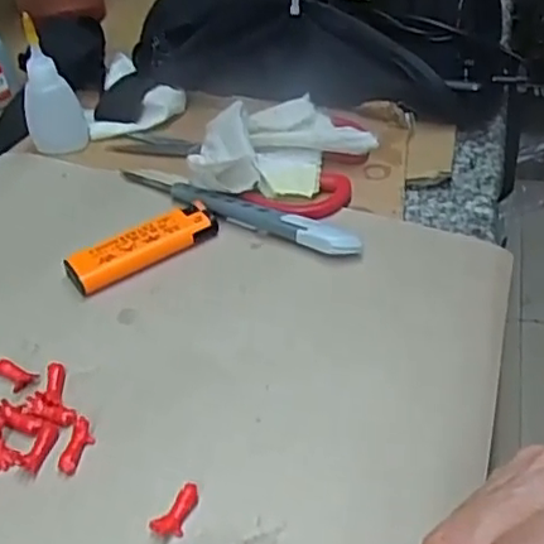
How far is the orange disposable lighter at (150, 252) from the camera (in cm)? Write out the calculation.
Opposite edges: (70, 279), (213, 215)
Real size across the view ~ 8.3 cm
Size in pixels = sqrt((213 - 70)**2 + (279 - 215)**2) = 157 px
Focal length ~ 740 px
Distance from the camera = focal length * real size / size in pixels = 740 * 8.3 / 157 = 39.1 cm
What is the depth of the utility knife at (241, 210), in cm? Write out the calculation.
Opposite edges: (122, 170), (361, 253)
Real size across the view ~ 14.3 cm
Size in pixels = sqrt((361 - 122)**2 + (253 - 170)**2) = 253 px
Distance from the camera = focal length * real size / size in pixels = 740 * 14.3 / 253 = 41.8 cm
